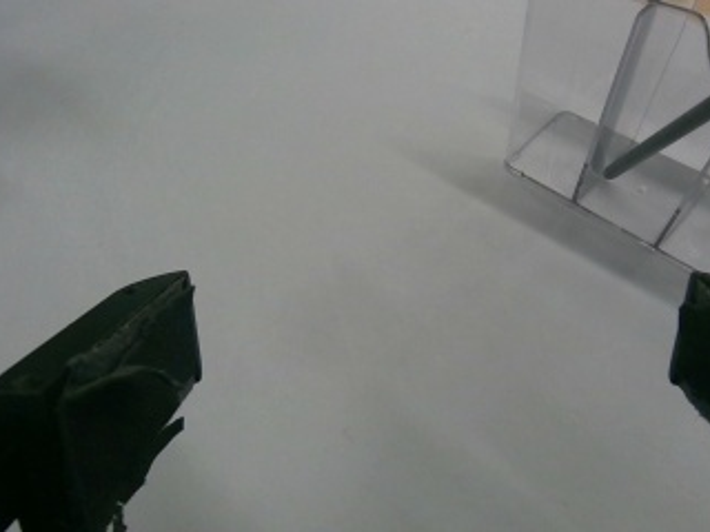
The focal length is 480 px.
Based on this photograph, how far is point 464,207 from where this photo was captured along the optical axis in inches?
9.33

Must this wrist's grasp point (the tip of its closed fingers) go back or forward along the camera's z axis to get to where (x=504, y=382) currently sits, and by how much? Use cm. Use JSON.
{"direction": "forward", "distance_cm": 7.5}

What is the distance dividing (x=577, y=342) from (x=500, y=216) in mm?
72

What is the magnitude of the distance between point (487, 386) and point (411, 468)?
0.043m

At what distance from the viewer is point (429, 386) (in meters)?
0.190

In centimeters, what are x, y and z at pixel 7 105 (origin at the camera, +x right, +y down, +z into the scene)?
(-23.3, -10.8, 33.9)

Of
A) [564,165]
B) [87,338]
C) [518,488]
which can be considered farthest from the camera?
[564,165]

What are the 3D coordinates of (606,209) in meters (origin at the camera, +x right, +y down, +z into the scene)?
(0.115, -0.026, 0.213)

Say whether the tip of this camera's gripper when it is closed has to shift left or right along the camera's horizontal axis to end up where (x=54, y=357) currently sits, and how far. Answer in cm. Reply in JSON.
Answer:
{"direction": "left", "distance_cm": 5.5}

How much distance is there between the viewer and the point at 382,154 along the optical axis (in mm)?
265

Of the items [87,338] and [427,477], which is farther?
[427,477]

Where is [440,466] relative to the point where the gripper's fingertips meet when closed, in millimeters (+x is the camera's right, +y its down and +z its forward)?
(15, 67, 62)

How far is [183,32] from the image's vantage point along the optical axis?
14.34 inches

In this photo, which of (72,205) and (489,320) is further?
(72,205)

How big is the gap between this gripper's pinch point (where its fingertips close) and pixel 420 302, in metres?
0.101

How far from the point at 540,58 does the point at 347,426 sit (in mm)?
164

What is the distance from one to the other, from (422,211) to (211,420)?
0.439ft

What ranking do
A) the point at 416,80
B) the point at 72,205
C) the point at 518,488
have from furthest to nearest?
1. the point at 416,80
2. the point at 72,205
3. the point at 518,488

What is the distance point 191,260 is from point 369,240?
8.8 cm

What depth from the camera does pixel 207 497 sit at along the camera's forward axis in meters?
0.180

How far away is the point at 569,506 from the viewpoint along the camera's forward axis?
160mm

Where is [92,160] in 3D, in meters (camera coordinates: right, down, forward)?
(-0.155, -0.062, 0.295)

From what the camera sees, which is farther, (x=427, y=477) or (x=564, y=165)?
(x=564, y=165)

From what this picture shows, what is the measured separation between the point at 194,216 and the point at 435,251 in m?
0.128

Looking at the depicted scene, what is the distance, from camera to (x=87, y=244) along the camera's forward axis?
0.258 meters

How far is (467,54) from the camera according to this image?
305 mm

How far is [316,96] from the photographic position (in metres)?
0.301
